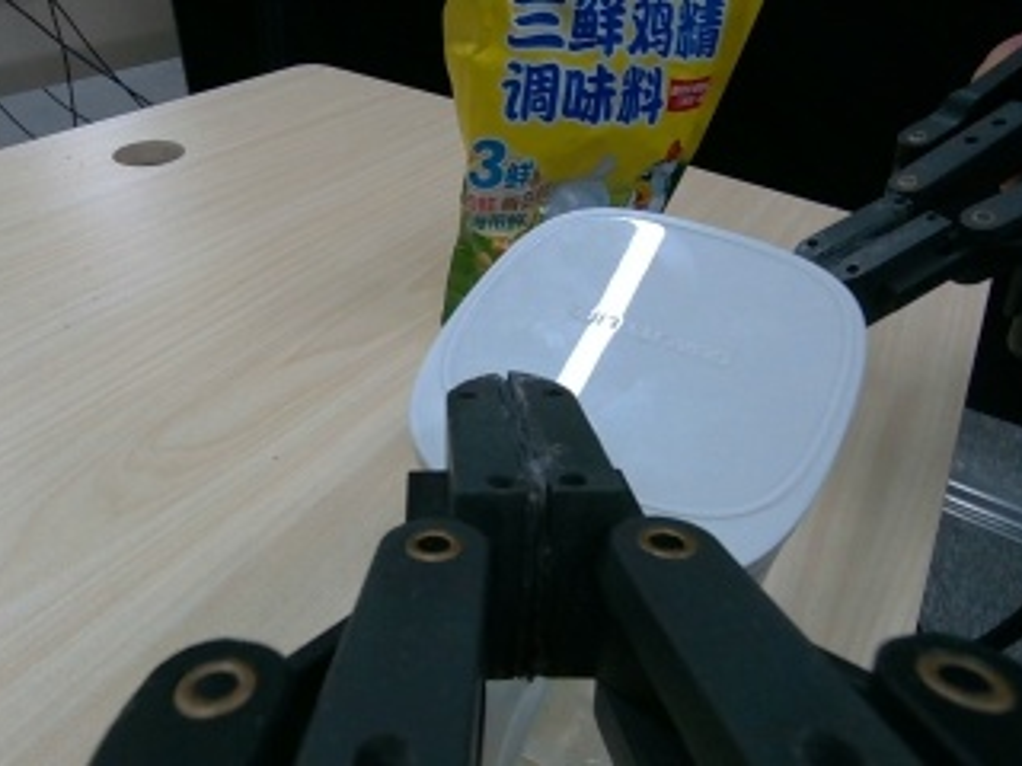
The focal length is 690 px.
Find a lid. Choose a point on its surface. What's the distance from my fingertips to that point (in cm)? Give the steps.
Where the fingertips would meet: at (513, 422), depth ~ 11.2 cm
Lid: at (697, 333), depth ~ 14.2 cm
Forward = object depth - fingertip depth = 14.2 - 11.2 = 3.0 cm
Right of the fingertips ~ 4.1 cm
Down from the fingertips ~ -1.7 cm
Total distance = sqrt(forward**2 + right**2 + down**2) = sqrt(3.0**2 + 4.1**2 + (-1.7)**2) = 5.4 cm
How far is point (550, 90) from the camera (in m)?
0.26
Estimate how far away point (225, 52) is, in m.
1.39
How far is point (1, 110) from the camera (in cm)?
120.5
